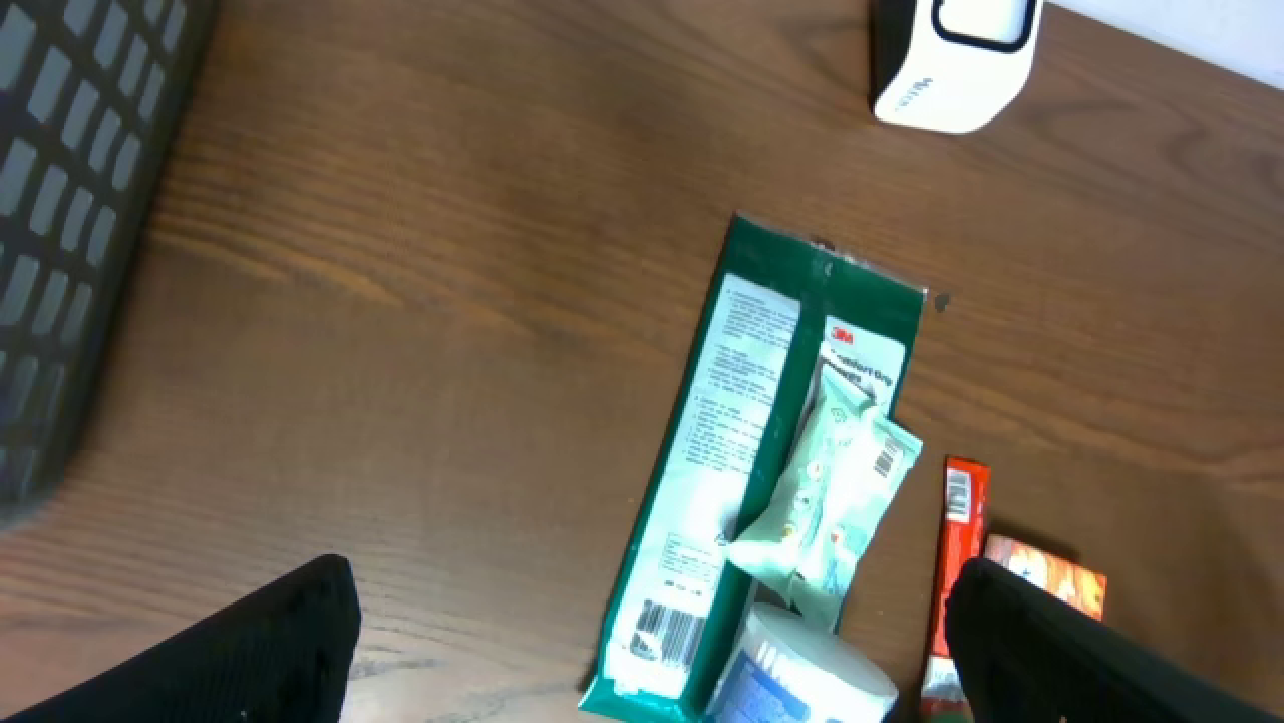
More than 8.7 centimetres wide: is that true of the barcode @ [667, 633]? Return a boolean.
false

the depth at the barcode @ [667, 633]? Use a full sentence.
Along the camera's viewing axis, the barcode @ [667, 633] is 36 centimetres out.

